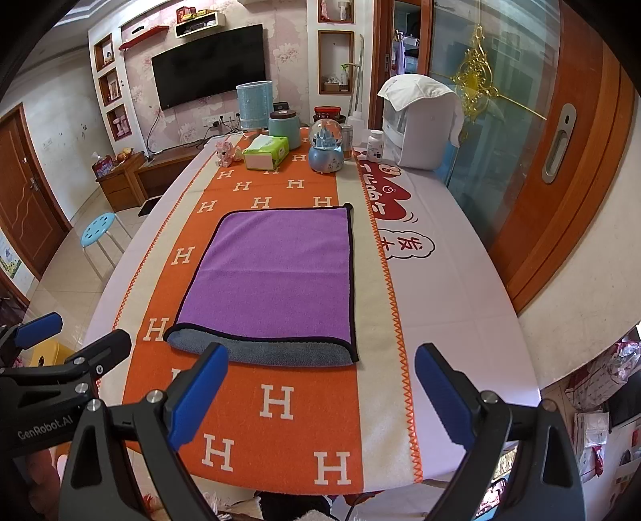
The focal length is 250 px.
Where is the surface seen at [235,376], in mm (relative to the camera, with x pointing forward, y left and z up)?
(262, 103, -120)

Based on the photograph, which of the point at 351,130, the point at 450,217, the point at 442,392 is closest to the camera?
the point at 442,392

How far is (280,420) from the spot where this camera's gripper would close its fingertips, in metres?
0.166

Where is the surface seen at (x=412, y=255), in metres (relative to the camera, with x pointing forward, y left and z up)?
(0.391, -0.150, 0.033)

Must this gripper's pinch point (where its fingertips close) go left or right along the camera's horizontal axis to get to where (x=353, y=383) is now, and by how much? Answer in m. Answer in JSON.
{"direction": "right", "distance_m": 0.035}

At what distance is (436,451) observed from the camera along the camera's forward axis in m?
0.201

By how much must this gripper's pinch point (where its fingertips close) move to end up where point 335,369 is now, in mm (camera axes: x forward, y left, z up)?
(143, -14, -73)

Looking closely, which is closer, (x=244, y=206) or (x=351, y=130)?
(x=244, y=206)

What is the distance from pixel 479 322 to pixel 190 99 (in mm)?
2246

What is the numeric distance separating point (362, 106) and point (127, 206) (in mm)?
2129

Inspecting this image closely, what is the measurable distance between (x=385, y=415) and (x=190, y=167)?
2.631 ft

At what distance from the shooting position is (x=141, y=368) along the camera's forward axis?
25.4cm

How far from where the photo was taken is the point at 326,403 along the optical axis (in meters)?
0.246

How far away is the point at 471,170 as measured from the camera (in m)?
0.525

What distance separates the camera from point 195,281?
347 mm

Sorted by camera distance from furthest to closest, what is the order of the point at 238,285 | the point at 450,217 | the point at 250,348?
the point at 450,217 → the point at 238,285 → the point at 250,348

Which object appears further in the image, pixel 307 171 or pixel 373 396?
pixel 307 171

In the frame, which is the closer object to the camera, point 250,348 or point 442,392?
point 442,392

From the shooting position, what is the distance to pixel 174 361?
267 mm

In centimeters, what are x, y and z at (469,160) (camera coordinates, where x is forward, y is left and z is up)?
(52.3, -39.7, 30.9)

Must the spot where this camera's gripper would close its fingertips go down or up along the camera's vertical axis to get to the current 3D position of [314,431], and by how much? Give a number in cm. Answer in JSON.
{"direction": "down", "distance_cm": 13.1}

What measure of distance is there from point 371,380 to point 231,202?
438 millimetres

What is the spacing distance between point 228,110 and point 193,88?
14.70 inches

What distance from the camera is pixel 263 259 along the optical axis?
0.375 m

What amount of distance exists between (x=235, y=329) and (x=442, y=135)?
0.620 m

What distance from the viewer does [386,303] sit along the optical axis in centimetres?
33.1

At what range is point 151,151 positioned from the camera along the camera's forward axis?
1652 mm
